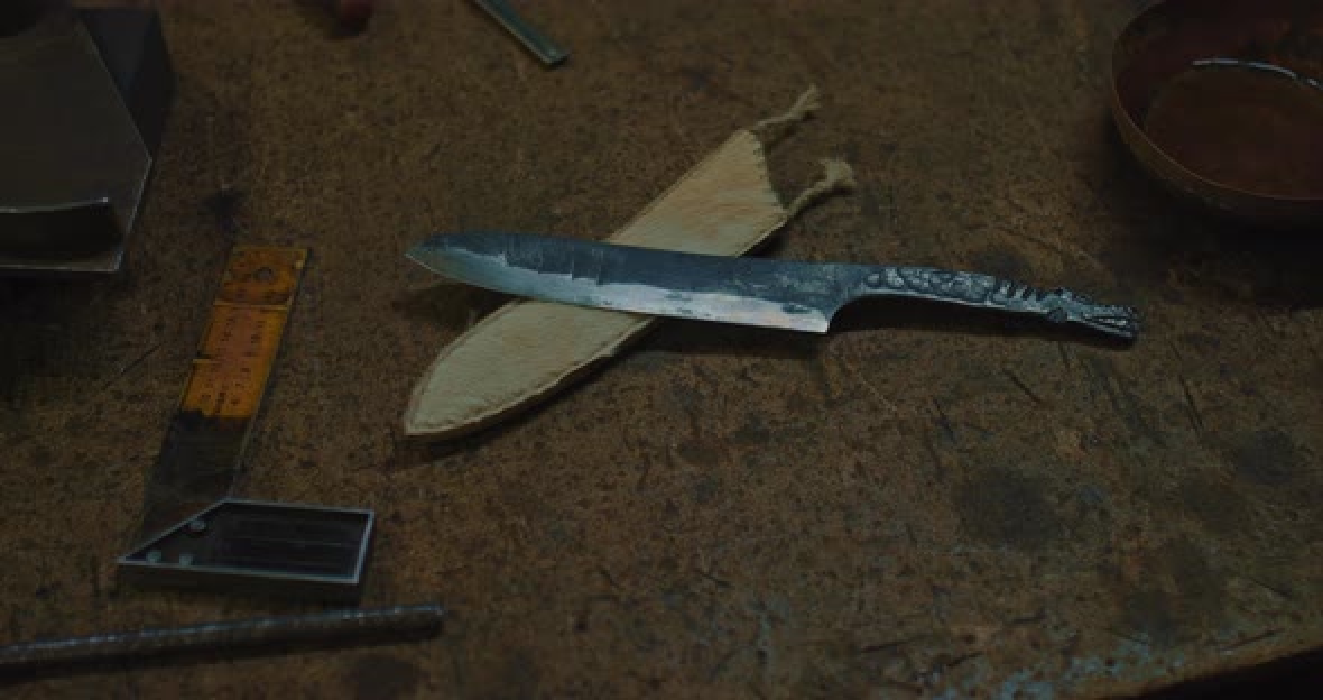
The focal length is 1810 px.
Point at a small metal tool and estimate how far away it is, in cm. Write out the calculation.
Location: (214, 458)
Opposite edges: (236, 247), (245, 588)
Size in pixels = sqrt((245 - 236)^2 + (588 - 247)^2) = 341 px
Actual size: about 12.9 cm
Distance from the camera = focal length * actual size / size in pixels = 1810 * 12.9 / 341 = 68.5 cm
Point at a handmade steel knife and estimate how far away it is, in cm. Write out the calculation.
Location: (732, 281)
Opposite edges: (409, 254), (1135, 315)
Size in pixels = sqrt((1135 - 409)^2 + (315 - 254)^2) = 729 px
Actual size: about 29.6 cm
Distance from the camera = focal length * actual size / size in pixels = 1810 * 29.6 / 729 = 73.5 cm
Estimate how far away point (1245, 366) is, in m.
0.746
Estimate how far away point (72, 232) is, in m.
0.688
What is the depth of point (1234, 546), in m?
0.692
